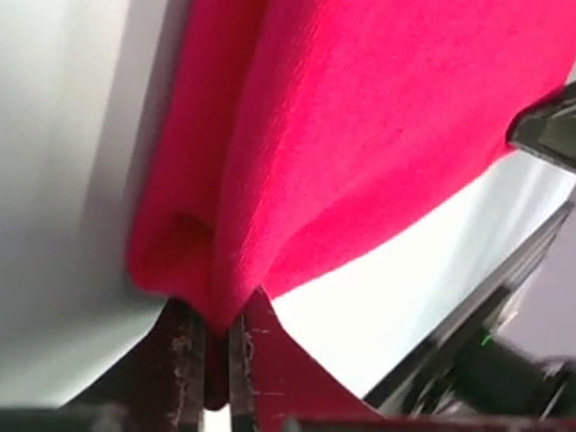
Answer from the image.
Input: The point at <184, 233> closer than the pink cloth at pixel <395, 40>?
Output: yes
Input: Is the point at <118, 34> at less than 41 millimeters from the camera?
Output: no
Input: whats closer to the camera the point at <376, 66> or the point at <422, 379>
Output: the point at <376, 66>
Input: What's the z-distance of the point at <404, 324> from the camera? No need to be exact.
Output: around 378 millimeters
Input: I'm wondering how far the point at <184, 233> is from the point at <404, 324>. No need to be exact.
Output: around 270 millimeters
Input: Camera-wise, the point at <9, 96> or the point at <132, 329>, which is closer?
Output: the point at <9, 96>
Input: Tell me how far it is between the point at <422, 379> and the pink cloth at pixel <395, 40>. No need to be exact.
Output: around 362 millimeters
